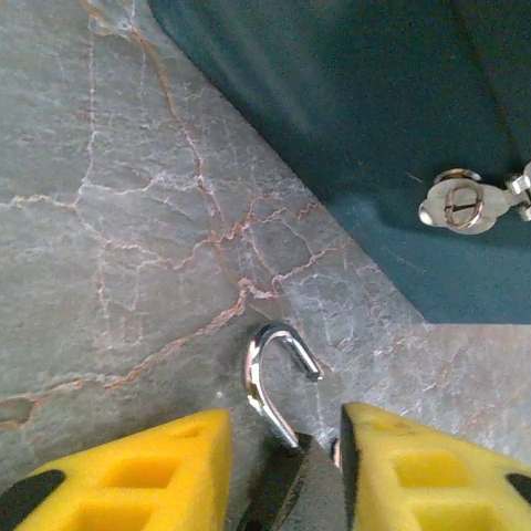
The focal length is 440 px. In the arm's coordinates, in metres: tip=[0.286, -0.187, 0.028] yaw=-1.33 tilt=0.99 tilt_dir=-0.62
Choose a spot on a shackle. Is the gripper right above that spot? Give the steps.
Shackle: at (254, 373)
Spot straight below the gripper: (226, 415)
Error right in the picture ≈ 0.007 m
Error up in the picture ≈ 0.010 m
Picture right, in the arm's axes = (cos(yaw), sin(yaw)) = (cos(-1.33), sin(-1.33)) = (0.238, -0.971)
Picture up, in the arm's axes = (-sin(yaw), cos(yaw)) = (0.971, 0.238)
Move = error right × picture right + error up × picture up = 0.007 × (0.238, -0.971) + 0.010 × (0.971, 0.238) = (0.011, -0.004) m
New position = tip + move = (0.286, -0.187) + (0.011, -0.004) = (0.297, -0.191) m
Length of the move = √(0.011² + (-0.004)²) = 0.012 m
Lined up (within 0.02 m)? 0.012 < 0.02, so yes
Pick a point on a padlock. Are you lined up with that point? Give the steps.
Padlock: at (288, 492)
Spot straight below the gripper: (226, 415)
Error right in the picture ≈ 0.010 m
Error up in the picture ≈ -0.019 m
Picture right, in the arm's axes = (cos(yaw), sin(yaw)) = (cos(-1.33), sin(-1.33)) = (0.238, -0.971)
Picture up, in the arm's axes = (-sin(yaw), cos(yaw)) = (0.971, 0.238)
Move = error right × picture right + error up × picture up = 0.010 × (0.238, -0.971) + (-0.019) × (0.971, 0.238) = (-0.016, -0.014) m
New position = tip + move = (0.286, -0.187) + (-0.016, -0.014) = (0.270, -0.201) m
Length of the move = √((-0.016)² + (-0.014)²) = 0.021 m
Lined up (within 0.02 m)? 0.021 ≥ 0.02, so no
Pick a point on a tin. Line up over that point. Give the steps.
Tin: at (393, 133)
Spot straight below the gripper: (226, 415)
Error right in the picture ≈ 0.018 m
Error up in the picture ≈ 0.066 m
Picture right, in the arm's axes = (cos(yaw), sin(yaw)) = (cos(-1.33), sin(-1.33)) = (0.238, -0.971)
Picture up, in the arm's axes = (-sin(yaw), cos(yaw)) = (0.971, 0.238)
Move = error right × picture right + error up × picture up = 0.018 × (0.238, -0.971) + 0.066 × (0.971, 0.238) = (0.068, -0.002) m
New position = tip + move = (0.286, -0.187) + (0.068, -0.002) = (0.354, -0.189) m
Length of the move = √(0.068² + (-0.002)²) = 0.068 m
Lined up already (within 0.02 m)? 0.068 ≥ 0.02, so no
